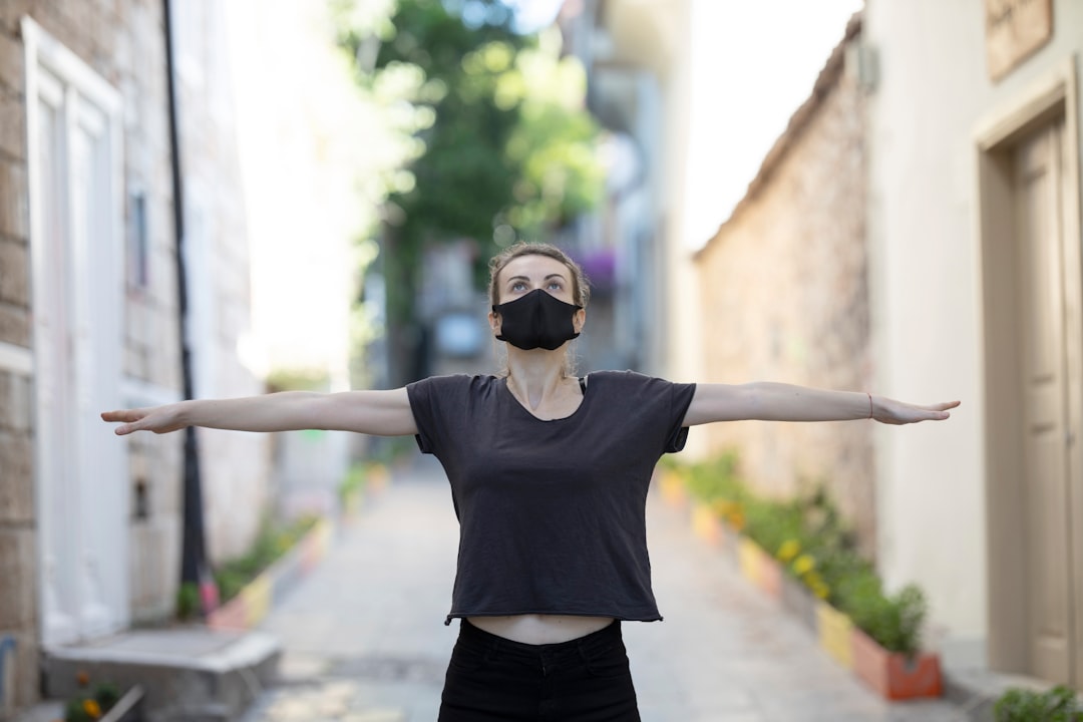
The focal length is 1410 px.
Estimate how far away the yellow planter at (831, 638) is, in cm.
771.1
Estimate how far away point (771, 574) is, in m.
9.797
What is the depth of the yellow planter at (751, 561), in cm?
1057.0
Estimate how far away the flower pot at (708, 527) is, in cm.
1276.6
